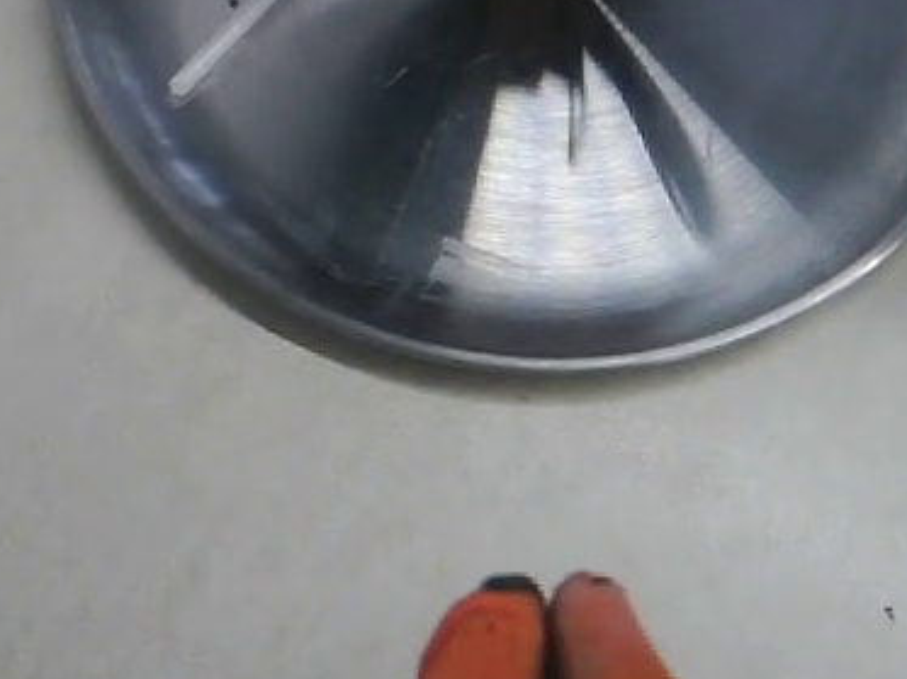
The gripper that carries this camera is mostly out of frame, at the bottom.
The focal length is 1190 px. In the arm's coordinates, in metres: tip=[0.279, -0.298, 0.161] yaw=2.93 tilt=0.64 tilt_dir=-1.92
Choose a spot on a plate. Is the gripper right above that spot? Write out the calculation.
Plate: pixel (837, 32)
Going straight down, the gripper lands at: (473, 672)
Offset right in the image: about 0.097 m
Offset up in the image: about 0.170 m
Image right, in the arm's axes = (cos(yaw), sin(yaw)) = (cos(2.93), sin(2.93)) = (-0.978, 0.210)
Image up, in the arm's axes = (-sin(yaw), cos(yaw)) = (-0.210, -0.978)
Move = offset right * image right + offset up * image up = 0.097 * (-0.978, 0.210) + 0.170 * (-0.210, -0.978) = (-0.131, -0.146) m
New position = tip + move = (0.279, -0.298) + (-0.131, -0.146) = (0.148, -0.444) m
Distance to move = sqrt((-0.131)^2 + (-0.146)^2) = 0.196 m
Lined up (within 0.02 m)? 0.196 >= 0.02, so no
